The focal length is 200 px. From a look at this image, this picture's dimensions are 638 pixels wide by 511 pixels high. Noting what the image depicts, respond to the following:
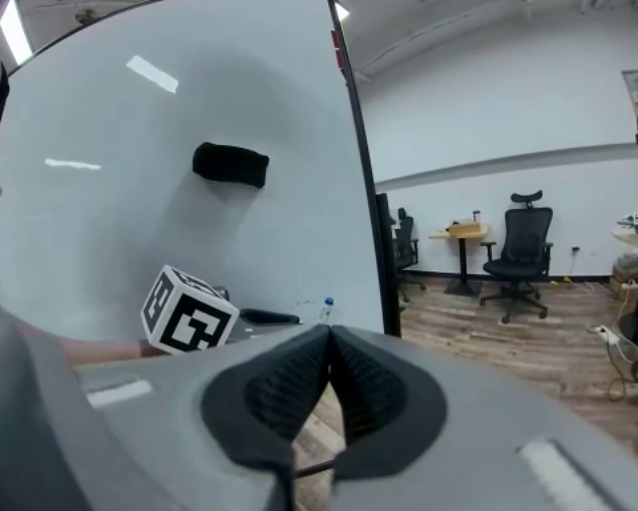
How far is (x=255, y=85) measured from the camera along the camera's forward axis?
287mm

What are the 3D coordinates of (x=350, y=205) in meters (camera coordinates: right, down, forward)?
(0.060, -0.096, 0.376)

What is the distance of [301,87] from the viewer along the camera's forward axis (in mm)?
309

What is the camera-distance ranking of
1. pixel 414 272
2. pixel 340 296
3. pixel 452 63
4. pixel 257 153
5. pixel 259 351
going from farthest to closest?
pixel 414 272 > pixel 452 63 > pixel 340 296 > pixel 257 153 > pixel 259 351

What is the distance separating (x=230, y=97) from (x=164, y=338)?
37.8cm

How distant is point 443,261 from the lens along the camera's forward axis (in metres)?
2.441

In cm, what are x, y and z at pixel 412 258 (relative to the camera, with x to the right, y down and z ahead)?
(122.9, 6.6, 249.3)

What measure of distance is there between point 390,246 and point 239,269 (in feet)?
0.963

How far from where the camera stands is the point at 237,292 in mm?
344

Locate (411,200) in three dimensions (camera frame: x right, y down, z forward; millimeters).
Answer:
(1293, -750, 2555)

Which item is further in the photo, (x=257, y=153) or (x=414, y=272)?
(x=414, y=272)

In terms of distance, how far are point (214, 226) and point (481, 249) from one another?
2695mm

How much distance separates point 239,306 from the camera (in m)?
0.349

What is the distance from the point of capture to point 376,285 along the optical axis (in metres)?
0.422

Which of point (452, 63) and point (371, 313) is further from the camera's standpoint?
point (452, 63)

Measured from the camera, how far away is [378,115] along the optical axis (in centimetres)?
245.1

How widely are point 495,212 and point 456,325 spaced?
1.366m

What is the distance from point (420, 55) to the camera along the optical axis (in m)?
1.656

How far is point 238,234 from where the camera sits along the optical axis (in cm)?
32.9

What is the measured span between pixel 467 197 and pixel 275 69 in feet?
8.323

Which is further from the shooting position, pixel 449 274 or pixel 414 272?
pixel 414 272

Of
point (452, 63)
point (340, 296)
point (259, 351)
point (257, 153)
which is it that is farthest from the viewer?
point (452, 63)

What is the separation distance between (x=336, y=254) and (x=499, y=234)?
248.8 centimetres
